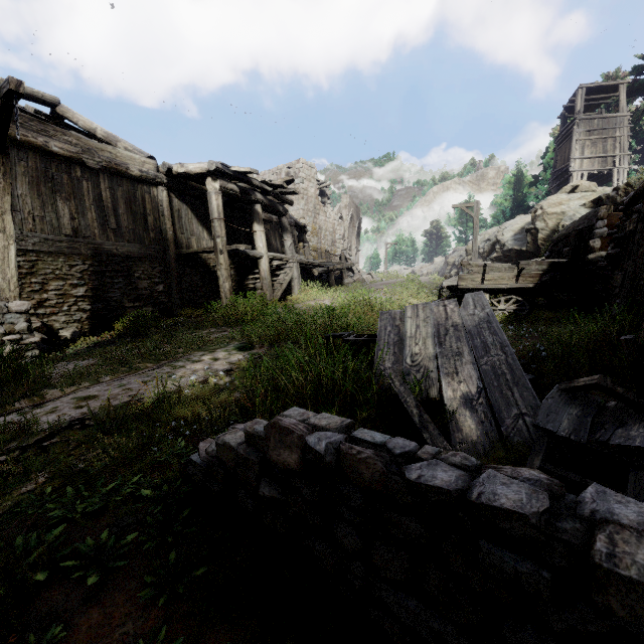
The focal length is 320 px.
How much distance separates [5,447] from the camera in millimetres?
2842

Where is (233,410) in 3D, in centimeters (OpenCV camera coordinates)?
(-93, 93, 339)

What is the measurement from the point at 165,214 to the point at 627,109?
31453 millimetres

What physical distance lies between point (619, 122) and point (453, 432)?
3205 centimetres

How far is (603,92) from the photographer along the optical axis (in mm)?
23719

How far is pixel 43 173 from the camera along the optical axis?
7941 mm

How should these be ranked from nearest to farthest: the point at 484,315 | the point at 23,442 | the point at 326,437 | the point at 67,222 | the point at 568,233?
the point at 326,437
the point at 23,442
the point at 484,315
the point at 67,222
the point at 568,233

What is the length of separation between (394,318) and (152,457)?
338cm

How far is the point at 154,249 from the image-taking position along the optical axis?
10594 millimetres

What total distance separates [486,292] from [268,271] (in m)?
7.65

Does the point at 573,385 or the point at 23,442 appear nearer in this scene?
the point at 573,385

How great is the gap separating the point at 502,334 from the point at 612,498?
291 cm

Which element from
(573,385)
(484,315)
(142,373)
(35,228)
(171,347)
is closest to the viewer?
(573,385)

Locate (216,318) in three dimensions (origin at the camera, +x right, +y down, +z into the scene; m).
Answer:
(-2.74, -0.09, 8.40)

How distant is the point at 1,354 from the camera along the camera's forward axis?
457 centimetres

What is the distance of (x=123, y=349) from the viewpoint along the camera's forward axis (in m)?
6.31

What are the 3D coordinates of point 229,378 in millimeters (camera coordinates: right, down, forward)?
(-1268, 783, 4434)

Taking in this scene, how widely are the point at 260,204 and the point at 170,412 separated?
10.6m

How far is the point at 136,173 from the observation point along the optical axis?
10102 mm

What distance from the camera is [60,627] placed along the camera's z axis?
1426mm

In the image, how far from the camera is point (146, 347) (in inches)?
247

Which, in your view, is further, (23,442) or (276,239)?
(276,239)

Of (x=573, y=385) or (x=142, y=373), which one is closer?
(x=573, y=385)
